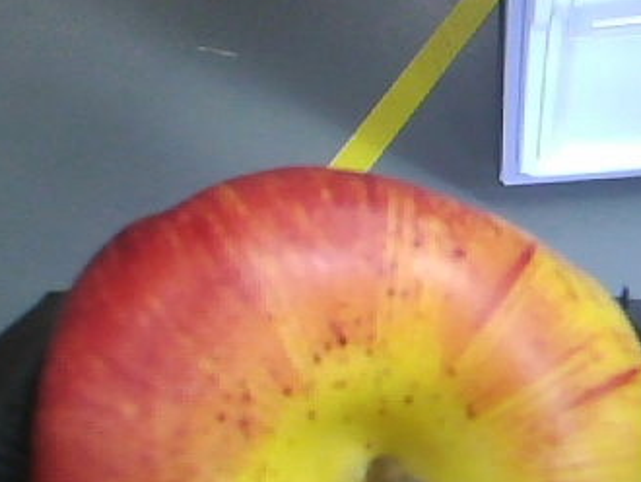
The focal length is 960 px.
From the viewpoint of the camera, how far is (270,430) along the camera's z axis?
0.095 m

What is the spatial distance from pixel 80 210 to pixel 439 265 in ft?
4.326

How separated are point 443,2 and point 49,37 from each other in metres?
0.642

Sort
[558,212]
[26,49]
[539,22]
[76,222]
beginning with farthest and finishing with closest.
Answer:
[26,49] > [76,222] > [558,212] > [539,22]

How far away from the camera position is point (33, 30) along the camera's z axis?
62.04 inches

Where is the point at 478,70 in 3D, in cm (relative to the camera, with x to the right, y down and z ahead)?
(23.5, -25.2, 140.3)

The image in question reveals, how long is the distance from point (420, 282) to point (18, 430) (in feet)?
0.132

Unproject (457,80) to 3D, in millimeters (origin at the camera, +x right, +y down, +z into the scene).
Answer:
(202, -236, 1397)

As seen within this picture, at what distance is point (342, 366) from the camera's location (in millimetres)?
96

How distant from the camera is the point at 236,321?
95 millimetres

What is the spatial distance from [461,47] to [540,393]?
138.0 centimetres

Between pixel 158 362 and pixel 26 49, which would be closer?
pixel 158 362

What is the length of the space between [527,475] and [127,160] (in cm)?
135.2

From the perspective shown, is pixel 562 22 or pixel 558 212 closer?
pixel 562 22

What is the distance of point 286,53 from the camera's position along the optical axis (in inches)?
58.02

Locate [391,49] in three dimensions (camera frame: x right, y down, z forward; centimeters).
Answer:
(10.8, -29.2, 144.6)

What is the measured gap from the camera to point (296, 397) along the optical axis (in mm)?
95

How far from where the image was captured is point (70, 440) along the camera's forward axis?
0.094 meters

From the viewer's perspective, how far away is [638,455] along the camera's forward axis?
3.82 inches

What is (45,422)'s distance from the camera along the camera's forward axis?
0.095 meters

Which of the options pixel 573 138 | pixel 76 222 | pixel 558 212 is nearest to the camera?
pixel 573 138

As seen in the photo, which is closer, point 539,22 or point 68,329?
point 68,329

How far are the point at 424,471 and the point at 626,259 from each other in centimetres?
117.6
